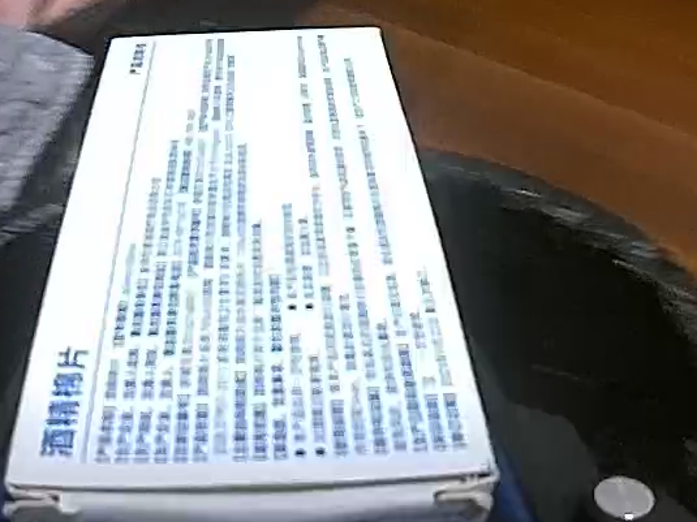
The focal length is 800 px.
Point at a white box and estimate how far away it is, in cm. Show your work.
Location: (252, 262)
Edges: (38, 324), (457, 305)
Size in pixels = sqrt((457 - 38)**2 + (324 - 305)**2) = 419 px
Real size ~ 5.3 cm
Distance = focal length * real size / size in pixels = 800 * 5.3 / 419 = 10.1 cm
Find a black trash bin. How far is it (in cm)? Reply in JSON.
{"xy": [642, 288], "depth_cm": 24.2}
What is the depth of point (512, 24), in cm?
120.2
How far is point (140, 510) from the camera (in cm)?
8.1
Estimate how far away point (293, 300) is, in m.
0.10
